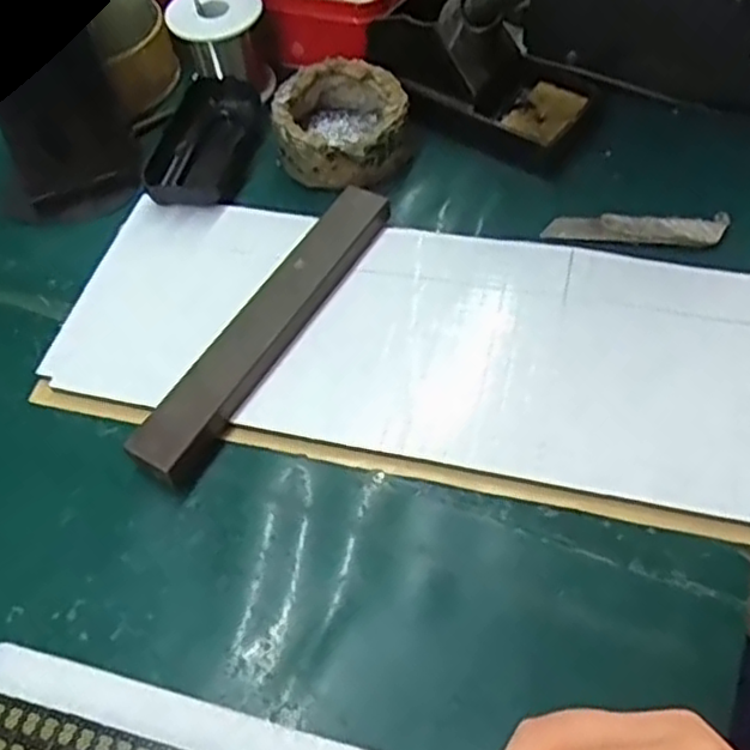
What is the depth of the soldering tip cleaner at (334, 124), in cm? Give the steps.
Edge pixels: (271, 124), (409, 124)
Actual size ≈ 8.9 cm
Size in pixels = 409 − 271 = 138 px
Focal length ≈ 780 px
Depth = focal length × actual size ÷ size in pixels = 780 × 8.9 ÷ 138 = 50.3 cm
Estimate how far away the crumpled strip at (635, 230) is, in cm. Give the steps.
Edge pixels: (542, 231), (726, 230)
Actual size ≈ 10.9 cm
Size in pixels = √((726 − 542)² + (231 − 230)²) = 184 px
Depth = focal length × actual size ÷ size in pixels = 780 × 10.9 ÷ 184 = 46.2 cm
